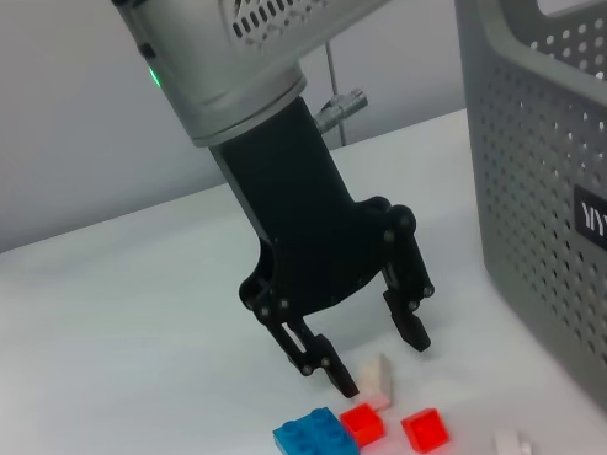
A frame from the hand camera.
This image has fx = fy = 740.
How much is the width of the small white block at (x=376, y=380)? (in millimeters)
17 mm
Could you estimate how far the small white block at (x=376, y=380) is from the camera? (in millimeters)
387 mm
